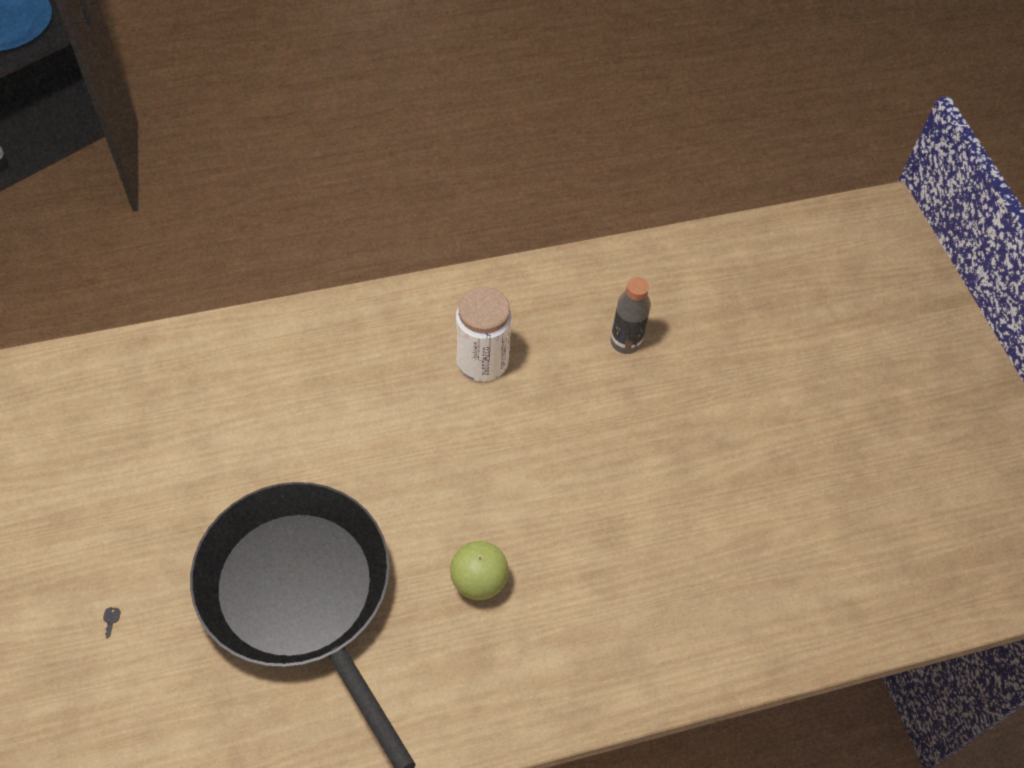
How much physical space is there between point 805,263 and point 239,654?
99.7 cm

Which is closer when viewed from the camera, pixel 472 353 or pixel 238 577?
pixel 238 577

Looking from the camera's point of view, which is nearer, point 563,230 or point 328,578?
point 328,578

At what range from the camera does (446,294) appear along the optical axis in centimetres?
166.4

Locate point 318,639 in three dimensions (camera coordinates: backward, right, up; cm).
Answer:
(-137.4, -23.5, -31.0)

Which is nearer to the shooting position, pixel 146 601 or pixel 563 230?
pixel 146 601

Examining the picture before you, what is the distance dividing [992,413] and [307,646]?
0.99 meters

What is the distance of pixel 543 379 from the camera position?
1592 mm

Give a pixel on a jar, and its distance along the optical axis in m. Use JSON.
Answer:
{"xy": [483, 334], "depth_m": 1.489}

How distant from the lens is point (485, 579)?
1365 mm

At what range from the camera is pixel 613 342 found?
1616mm

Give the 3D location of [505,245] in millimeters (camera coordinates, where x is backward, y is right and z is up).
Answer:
(-2815, -16, 344)

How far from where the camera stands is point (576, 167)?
296.4 centimetres

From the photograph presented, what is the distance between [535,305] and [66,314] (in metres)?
1.47

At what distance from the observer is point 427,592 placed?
4.645 feet

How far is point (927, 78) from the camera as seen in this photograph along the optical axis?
319.9cm

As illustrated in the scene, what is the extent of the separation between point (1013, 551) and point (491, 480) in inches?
27.10

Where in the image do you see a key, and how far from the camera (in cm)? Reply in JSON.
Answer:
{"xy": [111, 619], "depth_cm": 137.8}

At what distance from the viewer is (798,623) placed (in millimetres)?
1414
